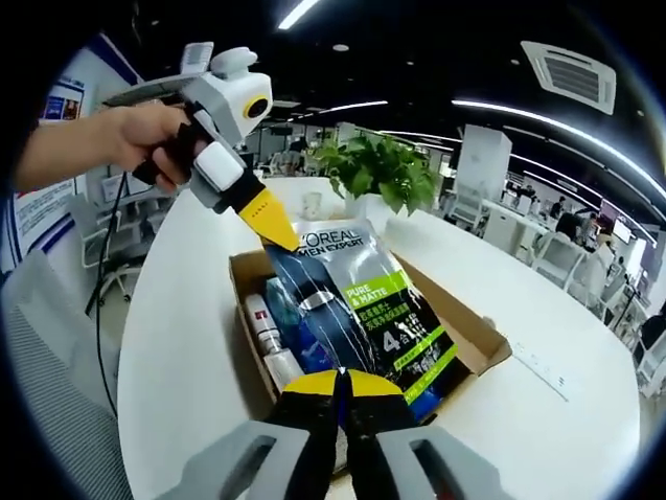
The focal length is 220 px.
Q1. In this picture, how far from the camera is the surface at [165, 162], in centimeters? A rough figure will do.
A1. 13

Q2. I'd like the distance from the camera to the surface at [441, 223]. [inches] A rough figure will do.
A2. 38

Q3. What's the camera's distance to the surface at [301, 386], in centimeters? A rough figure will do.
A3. 8

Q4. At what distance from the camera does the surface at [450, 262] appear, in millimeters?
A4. 564

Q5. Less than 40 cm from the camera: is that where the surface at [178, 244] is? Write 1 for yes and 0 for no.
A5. 0

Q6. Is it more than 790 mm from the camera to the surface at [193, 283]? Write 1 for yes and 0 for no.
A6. 0

